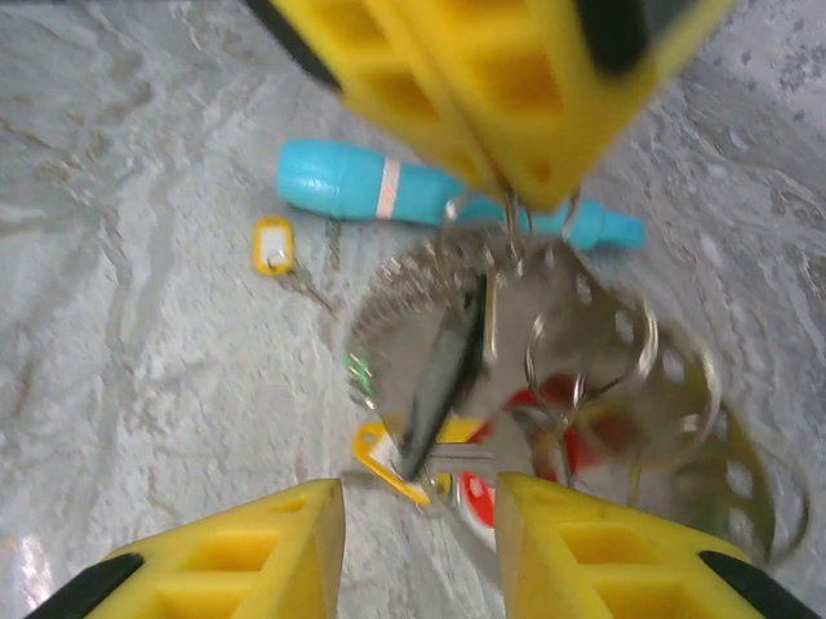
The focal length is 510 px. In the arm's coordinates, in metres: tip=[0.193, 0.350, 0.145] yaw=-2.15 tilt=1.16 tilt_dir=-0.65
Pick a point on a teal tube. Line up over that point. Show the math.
Teal tube: at (349, 181)
Where the gripper would land: below the picture
Error right in the picture ≈ -0.025 m
Error up in the picture ≈ 0.213 m
Picture right, in the arm's axes = (cos(yaw), sin(yaw)) = (cos(-2.15), sin(-2.15)) = (-0.547, -0.837)
Picture up, in the arm's axes = (-sin(yaw), cos(yaw)) = (0.837, -0.547)
Move = error right × picture right + error up × picture up = -0.025 × (-0.547, -0.837) + 0.213 × (0.837, -0.547) = (0.192, -0.096) m
Target = tip + move = (0.193, 0.350) + (0.192, -0.096) = (0.385, 0.254) m
Length of the move = √(0.192² + (-0.096)²) = 0.215 m
Lined up before the move (within 0.02 m)? 0.215 ≥ 0.02, so no
